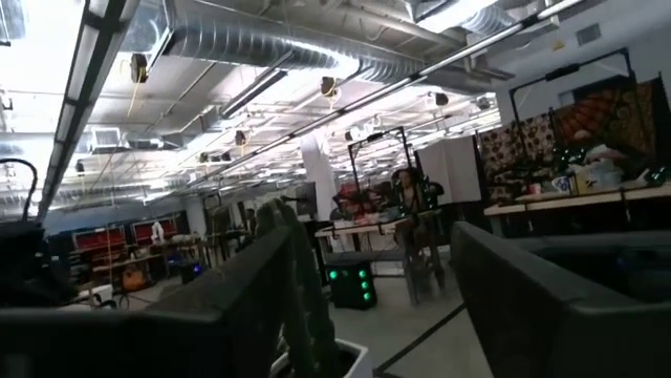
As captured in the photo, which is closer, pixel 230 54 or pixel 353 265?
pixel 230 54

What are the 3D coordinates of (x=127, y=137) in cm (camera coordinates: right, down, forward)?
(-314.7, -79.7, 511.7)

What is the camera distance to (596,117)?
2.889 m

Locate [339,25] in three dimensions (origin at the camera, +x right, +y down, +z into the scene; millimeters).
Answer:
(42, -1687, 3492)

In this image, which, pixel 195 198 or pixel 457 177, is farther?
pixel 195 198

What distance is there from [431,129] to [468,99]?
0.709 m

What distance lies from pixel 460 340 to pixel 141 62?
12.926ft

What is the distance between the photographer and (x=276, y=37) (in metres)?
3.080

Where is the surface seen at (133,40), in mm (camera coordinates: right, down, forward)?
(-1681, -1244, 2811)

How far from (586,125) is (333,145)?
10.959 ft

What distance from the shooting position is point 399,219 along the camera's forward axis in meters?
3.953

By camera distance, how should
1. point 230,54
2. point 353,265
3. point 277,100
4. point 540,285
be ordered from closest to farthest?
point 540,285 < point 230,54 < point 353,265 < point 277,100

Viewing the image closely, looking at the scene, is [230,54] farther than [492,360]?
Yes

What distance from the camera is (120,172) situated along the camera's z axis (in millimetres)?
5338

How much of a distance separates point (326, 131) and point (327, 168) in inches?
26.02

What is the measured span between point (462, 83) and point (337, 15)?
2212mm

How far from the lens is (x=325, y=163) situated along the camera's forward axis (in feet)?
17.157

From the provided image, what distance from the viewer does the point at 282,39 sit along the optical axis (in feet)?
10.222

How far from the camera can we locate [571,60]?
441.3 centimetres

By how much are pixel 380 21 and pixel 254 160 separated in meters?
3.091

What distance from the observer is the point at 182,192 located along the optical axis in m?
5.498

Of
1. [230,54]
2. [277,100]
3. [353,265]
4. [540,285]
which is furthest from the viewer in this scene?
[277,100]

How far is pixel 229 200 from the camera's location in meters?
5.408
